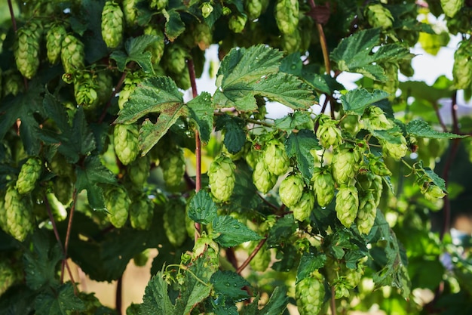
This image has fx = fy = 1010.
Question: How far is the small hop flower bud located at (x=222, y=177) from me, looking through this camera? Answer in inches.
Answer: Roughly 28.3 in

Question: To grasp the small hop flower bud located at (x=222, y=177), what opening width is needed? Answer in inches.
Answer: Roughly 0.8 in

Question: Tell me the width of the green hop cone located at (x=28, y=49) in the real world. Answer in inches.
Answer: Roughly 0.8 in

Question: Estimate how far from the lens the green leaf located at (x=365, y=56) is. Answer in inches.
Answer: Roughly 30.8 in

